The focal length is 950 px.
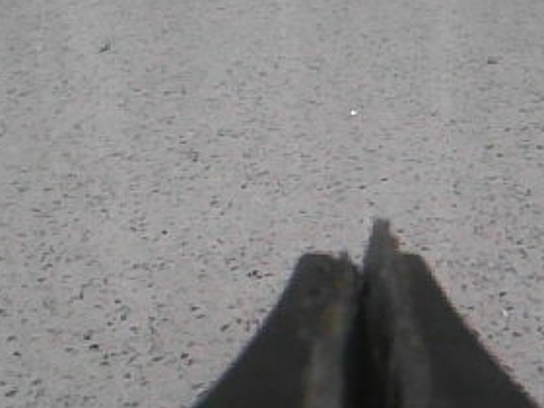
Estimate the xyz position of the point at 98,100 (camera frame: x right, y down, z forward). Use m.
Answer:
(-0.071, -0.043, 0.399)

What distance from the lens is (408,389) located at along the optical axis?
8.7 cm

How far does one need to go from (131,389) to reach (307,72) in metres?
0.209

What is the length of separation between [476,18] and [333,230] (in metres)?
0.223

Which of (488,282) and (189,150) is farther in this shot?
(189,150)

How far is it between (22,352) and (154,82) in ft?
0.586

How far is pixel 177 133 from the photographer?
1.211 feet

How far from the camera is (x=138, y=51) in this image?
0.448 metres

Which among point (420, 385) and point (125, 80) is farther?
point (125, 80)

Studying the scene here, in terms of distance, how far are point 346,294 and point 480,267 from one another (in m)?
0.182

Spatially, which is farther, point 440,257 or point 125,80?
point 125,80

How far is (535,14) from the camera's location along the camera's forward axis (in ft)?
1.578

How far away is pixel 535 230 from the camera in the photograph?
0.977 ft

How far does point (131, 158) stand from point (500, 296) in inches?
5.80

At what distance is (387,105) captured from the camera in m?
0.385

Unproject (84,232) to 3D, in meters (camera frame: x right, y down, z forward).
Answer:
(-0.058, 0.008, 0.308)

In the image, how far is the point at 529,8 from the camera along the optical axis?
491mm

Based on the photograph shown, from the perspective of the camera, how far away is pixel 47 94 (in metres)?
0.404

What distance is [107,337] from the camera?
0.261 m

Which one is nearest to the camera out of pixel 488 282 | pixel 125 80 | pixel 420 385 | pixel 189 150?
pixel 420 385

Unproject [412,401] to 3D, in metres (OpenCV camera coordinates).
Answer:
(0.012, 0.017, 0.085)

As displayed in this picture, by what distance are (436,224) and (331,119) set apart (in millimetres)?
88

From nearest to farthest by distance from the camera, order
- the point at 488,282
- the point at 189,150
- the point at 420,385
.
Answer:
the point at 420,385 < the point at 488,282 < the point at 189,150
